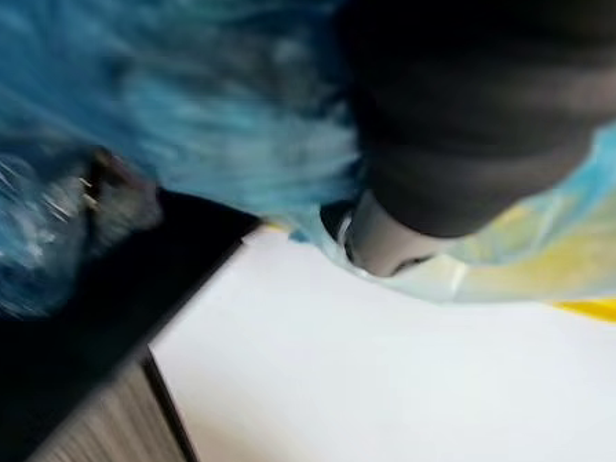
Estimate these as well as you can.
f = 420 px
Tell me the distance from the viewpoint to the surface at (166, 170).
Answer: The depth is 0.105 m.
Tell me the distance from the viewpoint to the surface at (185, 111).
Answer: 0.087 m.
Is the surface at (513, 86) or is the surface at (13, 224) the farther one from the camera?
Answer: It would be the surface at (13, 224).
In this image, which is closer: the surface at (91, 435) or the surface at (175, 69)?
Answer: The closer one is the surface at (175, 69).
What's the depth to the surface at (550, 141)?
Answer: Approximately 0.063 m.
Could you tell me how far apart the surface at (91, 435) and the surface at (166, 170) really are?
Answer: ~0.915 m
